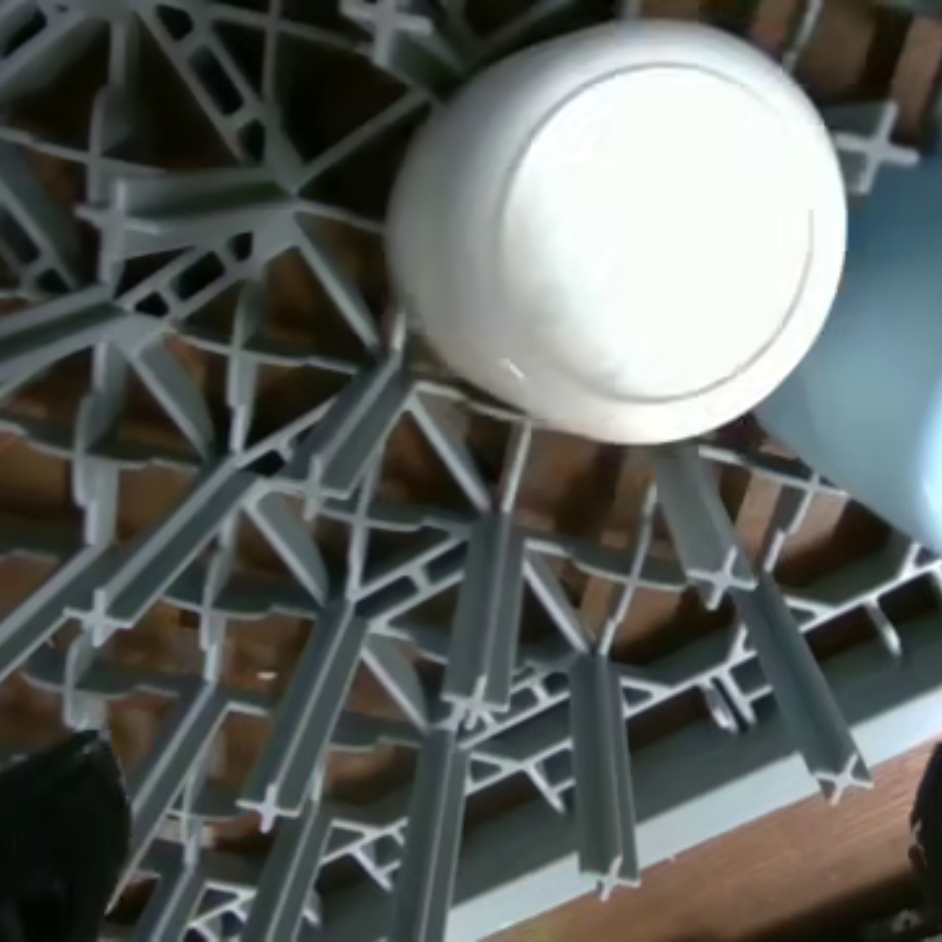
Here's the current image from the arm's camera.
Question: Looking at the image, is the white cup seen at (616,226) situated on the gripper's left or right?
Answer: Right.

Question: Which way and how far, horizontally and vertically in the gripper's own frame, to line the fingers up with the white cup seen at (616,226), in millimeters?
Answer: Right: 13 millimeters, up: 53 millimeters.

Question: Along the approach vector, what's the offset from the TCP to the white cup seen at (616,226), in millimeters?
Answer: 52 millimeters.

